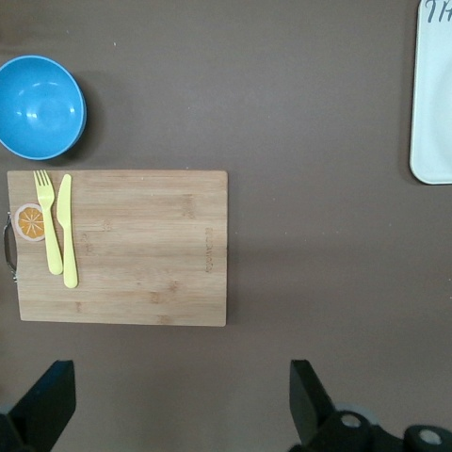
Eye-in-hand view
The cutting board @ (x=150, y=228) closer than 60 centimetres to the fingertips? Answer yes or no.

Yes.

